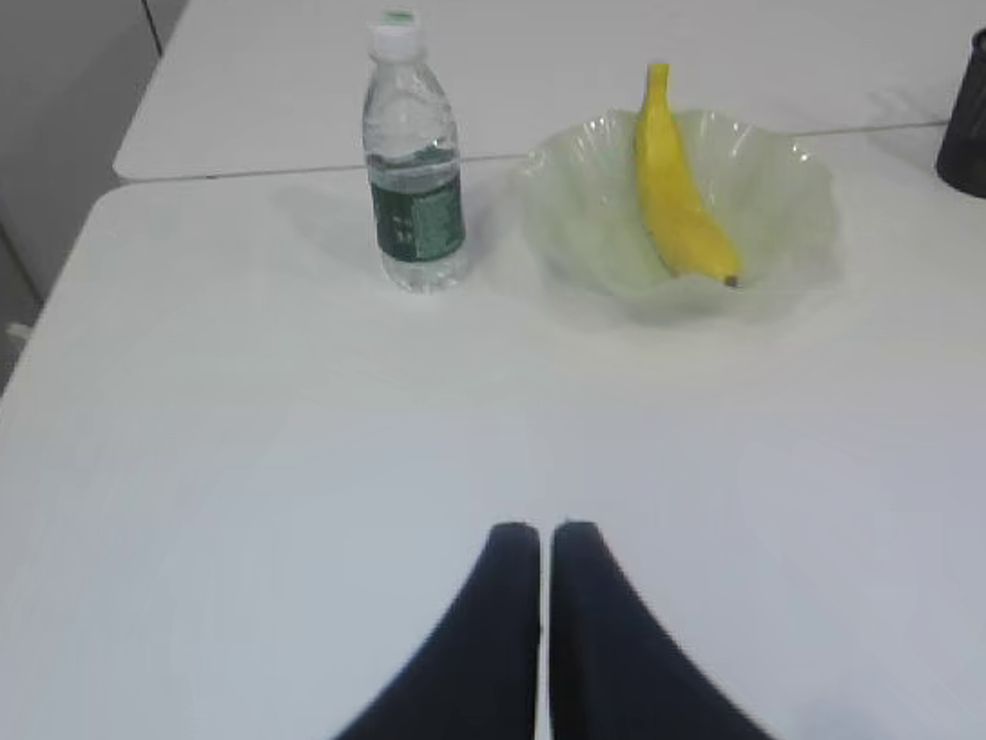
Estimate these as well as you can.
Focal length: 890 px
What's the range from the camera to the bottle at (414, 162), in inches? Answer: 20.8in
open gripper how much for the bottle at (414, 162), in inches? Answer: 2.2in
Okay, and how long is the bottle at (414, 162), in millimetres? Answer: 176mm
